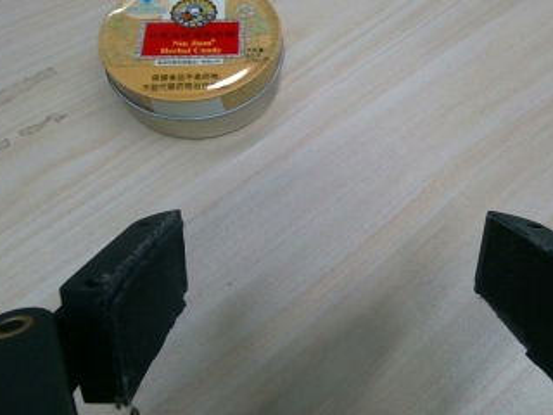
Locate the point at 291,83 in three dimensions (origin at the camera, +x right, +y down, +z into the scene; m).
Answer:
(0.007, -0.055, 0.166)

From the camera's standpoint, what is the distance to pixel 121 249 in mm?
75

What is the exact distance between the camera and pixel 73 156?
0.500 ft

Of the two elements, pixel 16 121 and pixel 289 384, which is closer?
pixel 289 384

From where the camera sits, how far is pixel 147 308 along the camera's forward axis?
0.075m

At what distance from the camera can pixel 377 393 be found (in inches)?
4.48

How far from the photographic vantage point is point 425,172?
0.477 ft

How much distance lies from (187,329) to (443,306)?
0.086m

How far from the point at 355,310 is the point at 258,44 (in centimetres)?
10.4

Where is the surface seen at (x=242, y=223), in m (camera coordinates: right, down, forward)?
(-0.012, 0.006, 0.138)

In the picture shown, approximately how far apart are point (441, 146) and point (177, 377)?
13.0 centimetres

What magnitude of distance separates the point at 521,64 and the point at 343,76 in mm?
85

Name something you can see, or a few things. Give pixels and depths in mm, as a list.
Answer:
- tin [192, 66]: 139 mm

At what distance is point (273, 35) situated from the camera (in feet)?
0.478

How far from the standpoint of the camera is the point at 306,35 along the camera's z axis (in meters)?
0.178

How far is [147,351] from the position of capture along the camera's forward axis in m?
0.075

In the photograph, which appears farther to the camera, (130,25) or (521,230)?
(130,25)

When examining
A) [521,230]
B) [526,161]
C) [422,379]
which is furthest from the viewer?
[526,161]
